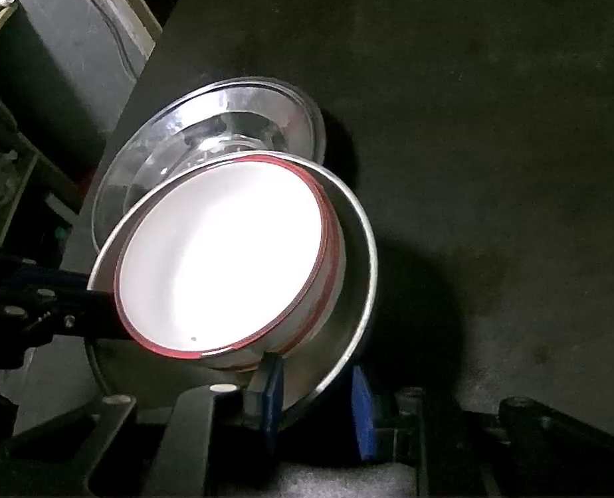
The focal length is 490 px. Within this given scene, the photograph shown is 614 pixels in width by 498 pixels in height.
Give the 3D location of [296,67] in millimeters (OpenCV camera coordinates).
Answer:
(-9, -145, 377)

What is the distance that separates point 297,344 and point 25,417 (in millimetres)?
244

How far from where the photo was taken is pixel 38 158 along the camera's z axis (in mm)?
1257

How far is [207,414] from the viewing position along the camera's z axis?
8.4cm

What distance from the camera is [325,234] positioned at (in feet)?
0.52

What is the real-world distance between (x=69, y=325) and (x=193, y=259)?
0.194 feet

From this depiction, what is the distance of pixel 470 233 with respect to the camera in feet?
0.85

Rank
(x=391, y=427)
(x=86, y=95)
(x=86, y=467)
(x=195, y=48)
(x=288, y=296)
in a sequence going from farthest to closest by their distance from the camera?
(x=86, y=95), (x=195, y=48), (x=288, y=296), (x=391, y=427), (x=86, y=467)

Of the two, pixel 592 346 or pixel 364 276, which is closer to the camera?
pixel 364 276

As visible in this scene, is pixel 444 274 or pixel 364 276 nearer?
pixel 364 276

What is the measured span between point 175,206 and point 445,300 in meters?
0.14

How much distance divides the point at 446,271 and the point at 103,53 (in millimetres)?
1143

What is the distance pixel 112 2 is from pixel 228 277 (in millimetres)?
1061

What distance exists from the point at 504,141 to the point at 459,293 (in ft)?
0.35

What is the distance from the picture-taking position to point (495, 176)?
0.896 ft

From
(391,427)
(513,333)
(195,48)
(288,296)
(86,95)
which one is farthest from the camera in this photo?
(86,95)

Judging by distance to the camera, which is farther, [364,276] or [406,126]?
[406,126]

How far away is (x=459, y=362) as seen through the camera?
0.749 ft

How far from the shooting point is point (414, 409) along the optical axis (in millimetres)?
93

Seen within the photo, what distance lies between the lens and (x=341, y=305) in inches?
6.35

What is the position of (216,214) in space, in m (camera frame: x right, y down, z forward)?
(-0.034, -0.013, 0.186)

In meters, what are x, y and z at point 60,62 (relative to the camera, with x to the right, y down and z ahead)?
(-0.651, -0.489, 1.122)

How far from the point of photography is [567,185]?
25.4 centimetres
